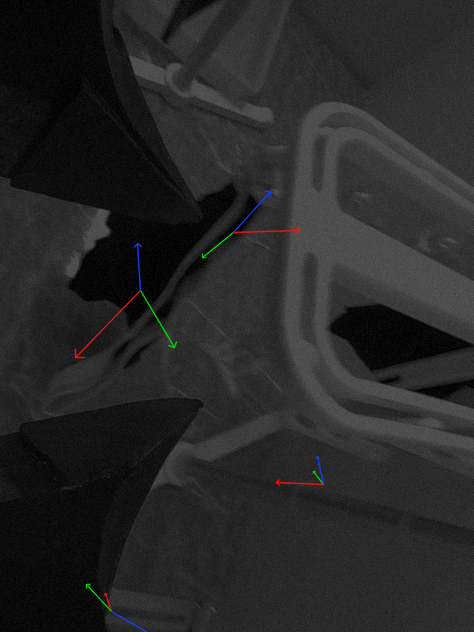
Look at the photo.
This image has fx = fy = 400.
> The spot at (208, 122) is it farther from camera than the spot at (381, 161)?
yes
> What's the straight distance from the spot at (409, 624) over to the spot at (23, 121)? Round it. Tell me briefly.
Roughly 0.51 m in a straight line.
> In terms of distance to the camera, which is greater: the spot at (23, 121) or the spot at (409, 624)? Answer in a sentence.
The farther one is the spot at (409, 624).
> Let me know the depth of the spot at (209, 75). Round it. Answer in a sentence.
It's roughly 0.67 m from the lens.
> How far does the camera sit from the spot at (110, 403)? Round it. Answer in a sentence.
It's roughly 0.52 m from the lens.
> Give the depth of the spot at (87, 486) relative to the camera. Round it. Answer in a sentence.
The spot at (87, 486) sits about 0.07 m away.
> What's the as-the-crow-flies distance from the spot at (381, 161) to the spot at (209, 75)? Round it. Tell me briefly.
Estimated: 0.60 m.
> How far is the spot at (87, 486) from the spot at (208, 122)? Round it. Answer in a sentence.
My estimate is 0.72 m.
